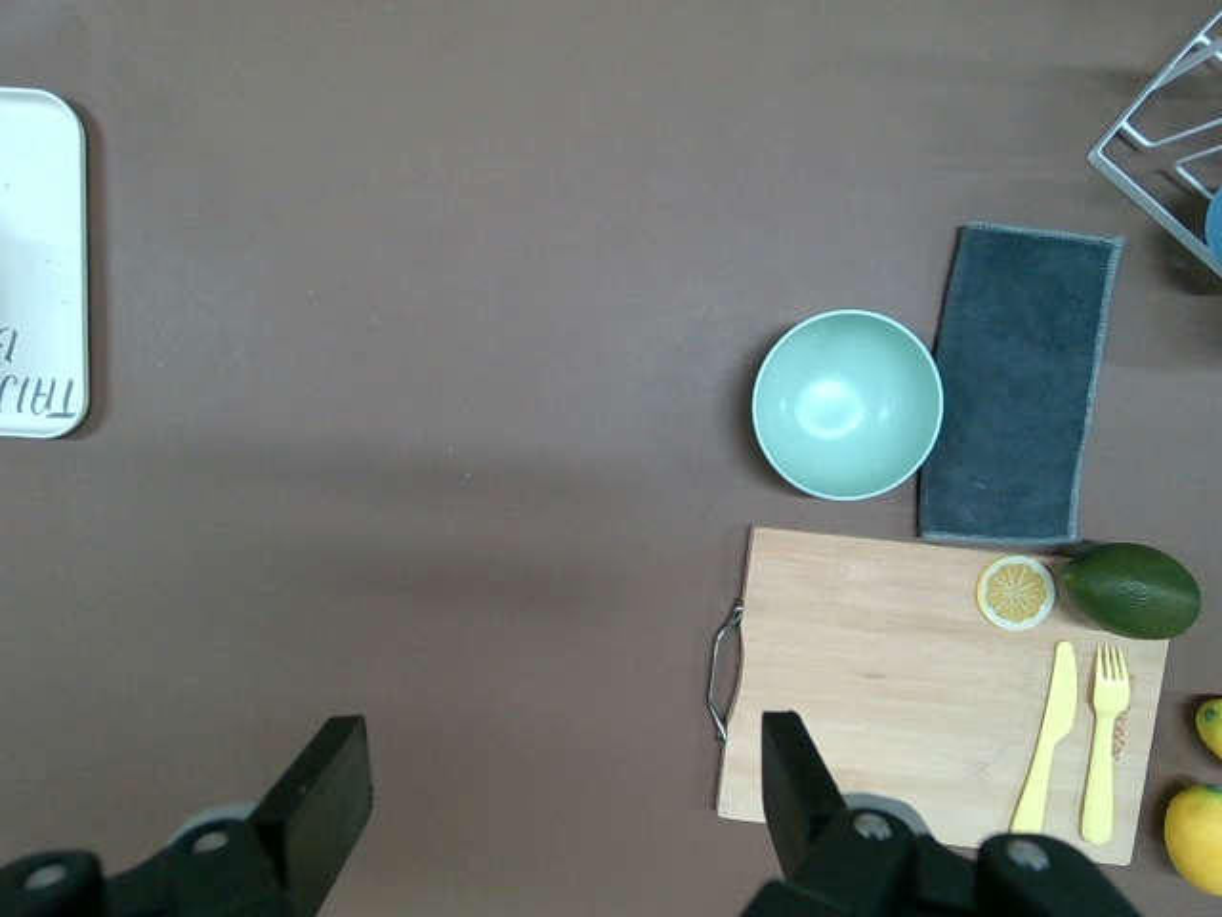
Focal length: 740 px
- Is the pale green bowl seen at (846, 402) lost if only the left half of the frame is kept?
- Yes
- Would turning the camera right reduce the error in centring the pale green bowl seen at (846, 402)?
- Yes
